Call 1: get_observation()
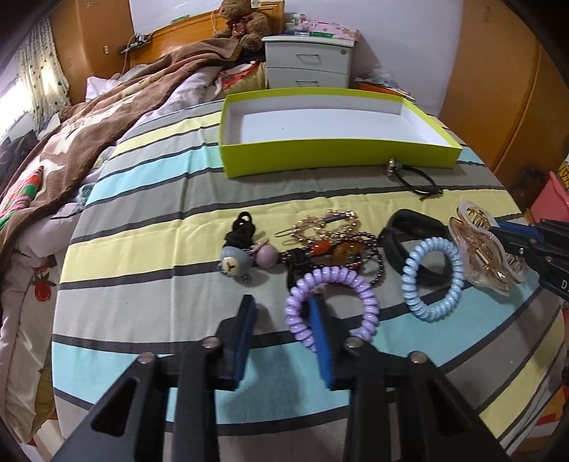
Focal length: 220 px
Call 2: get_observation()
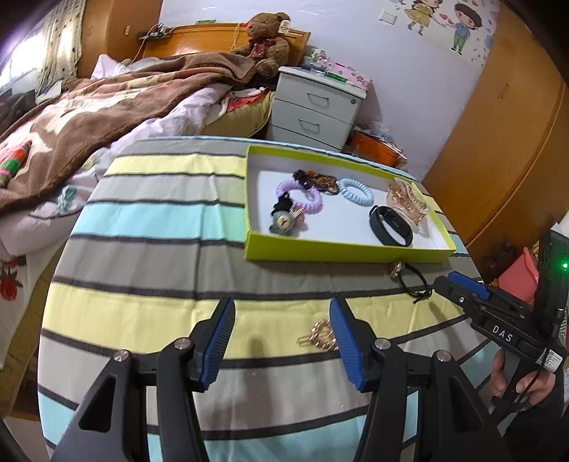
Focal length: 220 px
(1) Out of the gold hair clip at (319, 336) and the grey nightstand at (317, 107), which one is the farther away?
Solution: I'd go with the grey nightstand.
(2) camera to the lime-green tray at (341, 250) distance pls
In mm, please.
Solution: It's 188 millimeters away.
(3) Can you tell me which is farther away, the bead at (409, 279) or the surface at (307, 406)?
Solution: I'd go with the bead at (409, 279).
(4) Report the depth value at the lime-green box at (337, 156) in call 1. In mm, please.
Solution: It's roughly 182 millimeters from the lens.
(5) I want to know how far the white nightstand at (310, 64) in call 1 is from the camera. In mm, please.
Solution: Close to 717 millimeters.
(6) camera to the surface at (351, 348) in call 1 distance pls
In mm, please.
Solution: Roughly 74 millimeters.
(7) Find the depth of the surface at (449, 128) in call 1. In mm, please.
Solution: About 822 millimeters.
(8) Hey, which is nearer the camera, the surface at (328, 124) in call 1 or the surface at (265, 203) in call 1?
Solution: The surface at (265, 203) in call 1 sits closer.
